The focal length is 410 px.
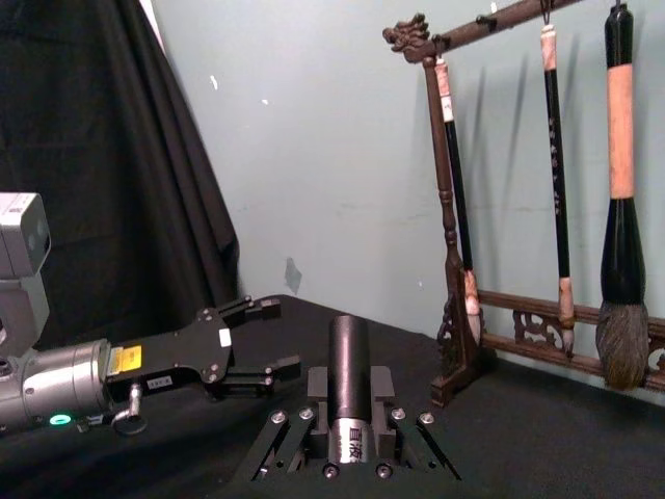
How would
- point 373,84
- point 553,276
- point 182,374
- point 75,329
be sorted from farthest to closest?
point 75,329 > point 373,84 > point 553,276 > point 182,374

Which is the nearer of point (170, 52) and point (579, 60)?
point (579, 60)

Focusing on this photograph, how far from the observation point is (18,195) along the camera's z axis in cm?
24.7

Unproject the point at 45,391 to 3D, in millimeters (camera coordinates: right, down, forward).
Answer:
(-204, 101, 290)

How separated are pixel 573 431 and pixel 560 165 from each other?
0.724ft

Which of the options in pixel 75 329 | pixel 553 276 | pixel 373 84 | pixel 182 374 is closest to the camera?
pixel 182 374

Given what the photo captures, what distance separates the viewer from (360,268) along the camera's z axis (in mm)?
632

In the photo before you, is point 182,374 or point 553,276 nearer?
point 182,374

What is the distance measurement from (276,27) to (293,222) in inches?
12.47

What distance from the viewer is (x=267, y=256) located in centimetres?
86.3

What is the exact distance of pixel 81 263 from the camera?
84.5cm

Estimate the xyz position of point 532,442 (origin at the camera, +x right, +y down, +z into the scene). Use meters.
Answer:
(0.168, 0.160, 0.336)

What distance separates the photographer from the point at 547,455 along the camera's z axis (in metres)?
0.321

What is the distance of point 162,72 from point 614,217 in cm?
92.3

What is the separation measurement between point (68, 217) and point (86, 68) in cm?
31.2

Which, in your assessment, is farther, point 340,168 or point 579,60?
point 340,168

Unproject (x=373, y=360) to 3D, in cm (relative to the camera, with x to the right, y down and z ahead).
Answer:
(5.5, 14.1, 52.3)

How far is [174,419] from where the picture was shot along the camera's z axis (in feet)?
1.552

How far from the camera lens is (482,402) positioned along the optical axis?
0.398 metres

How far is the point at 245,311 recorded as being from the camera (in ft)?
1.257

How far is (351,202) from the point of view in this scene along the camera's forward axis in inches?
23.75

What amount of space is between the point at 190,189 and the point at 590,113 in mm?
785

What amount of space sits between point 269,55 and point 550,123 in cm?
49.9
